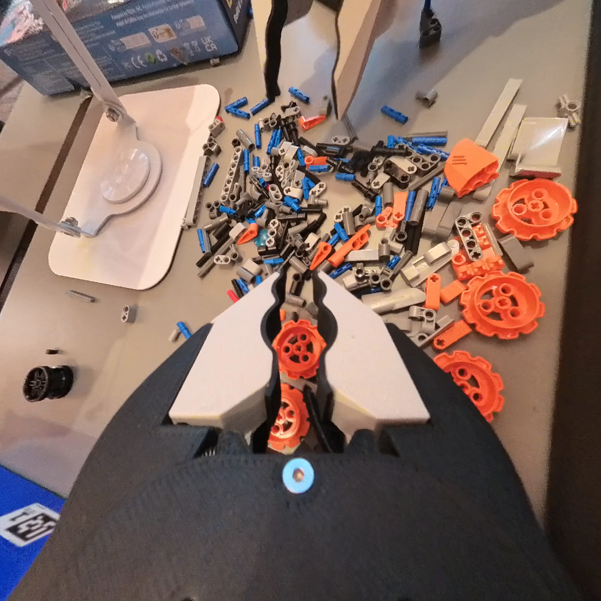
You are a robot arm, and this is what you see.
- the spot at (x=64, y=202)/the spot at (x=464, y=341) closer to camera: The spot at (x=464, y=341).
- greater camera distance (the spot at (x=585, y=122), the spot at (x=179, y=371)): The spot at (x=585, y=122).
- farther object (the spot at (x=487, y=90) | the spot at (x=143, y=149)): The spot at (x=143, y=149).
- estimated 3D distance, the spot at (x=64, y=202) to the spot at (x=179, y=371): 35.2 cm.
